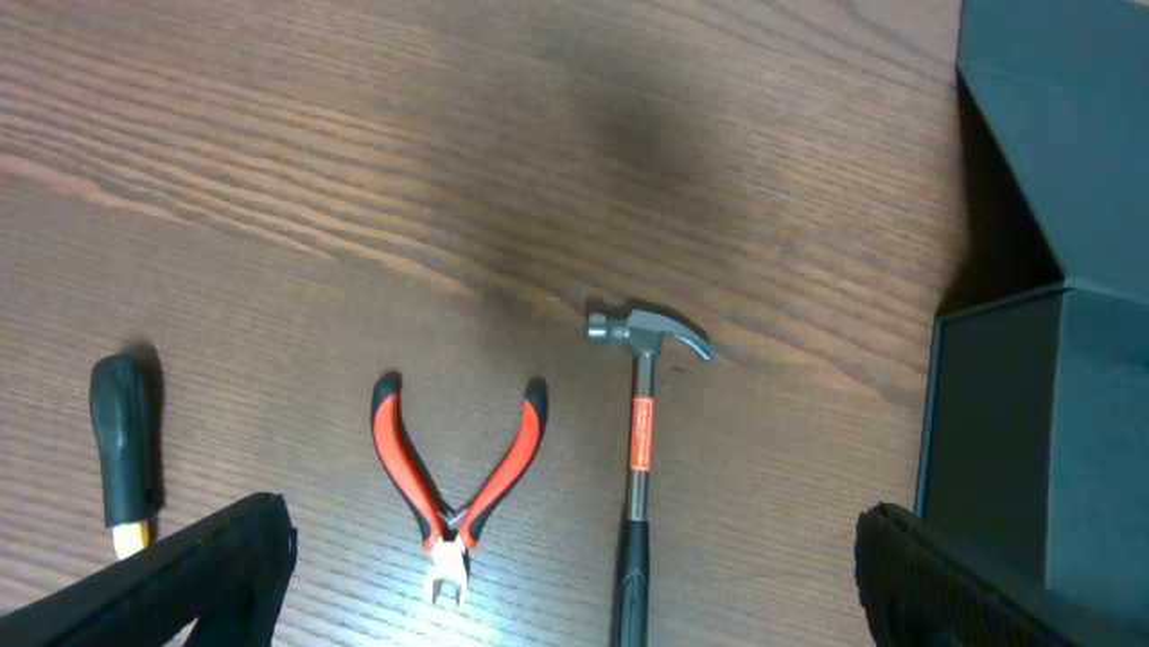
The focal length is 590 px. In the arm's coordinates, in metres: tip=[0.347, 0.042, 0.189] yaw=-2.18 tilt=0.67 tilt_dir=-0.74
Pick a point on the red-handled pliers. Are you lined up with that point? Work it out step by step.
Red-handled pliers: pixel (449, 527)
Spot straight below the gripper: (534, 475)
Error right in the picture ≈ -0.040 m
Error up in the picture ≈ -0.024 m
Picture right, in the arm's axes = (cos(yaw), sin(yaw)) = (cos(-2.18), sin(-2.18)) = (-0.572, -0.820)
Picture up, in the arm's axes = (-sin(yaw), cos(yaw)) = (0.820, -0.572)
Move = error right · picture right + error up · picture up = -0.040 · (-0.572, -0.820) + (-0.024) · (0.820, -0.572) = (0.003, 0.047) m
New position = tip + move = (0.347, 0.042) + (0.003, 0.047) = (0.350, 0.089) m
Distance to move = √(0.003² + 0.047²) = 0.047 m
Lined up (within 0.02 m)? 0.047 ≥ 0.02, so no
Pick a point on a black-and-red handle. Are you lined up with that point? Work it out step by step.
Black-and-red handle: pixel (512, 468)
Spot straight below the gripper: (534, 475)
Error right in the picture ≈ -0.011 m
Error up in the picture ≈ 0.003 m
Picture right, in the arm's axes = (cos(yaw), sin(yaw)) = (cos(-2.18), sin(-2.18)) = (-0.572, -0.820)
Picture up, in the arm's axes = (-sin(yaw), cos(yaw)) = (0.820, -0.572)
Move = error right · picture right + error up · picture up = -0.011 · (-0.572, -0.820) + 0.003 · (0.820, -0.572) = (0.009, 0.007) m
New position = tip + move = (0.347, 0.042) + (0.009, 0.007) = (0.356, 0.049) m
Distance to move = √(0.009² + 0.007²) = 0.011 m
Lined up (within 0.02 m)? 0.011 < 0.02, so yes
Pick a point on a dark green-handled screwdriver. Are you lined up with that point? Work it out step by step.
Dark green-handled screwdriver: pixel (126, 407)
Spot straight below the gripper: (534, 475)
Error right in the picture ≈ -0.186 m
Error up in the picture ≈ 0.029 m
Picture right, in the arm's axes = (cos(yaw), sin(yaw)) = (cos(-2.18), sin(-2.18)) = (-0.572, -0.820)
Picture up, in the arm's axes = (-sin(yaw), cos(yaw)) = (0.820, -0.572)
Move = error right · picture right + error up · picture up = -0.186 · (-0.572, -0.820) + 0.029 · (0.820, -0.572) = (0.130, 0.136) m
New position = tip + move = (0.347, 0.042) + (0.130, 0.136) = (0.477, 0.178) m
Distance to move = √(0.130² + 0.136²) = 0.188 m
Lined up (within 0.02 m)? 0.188 ≥ 0.02, so no
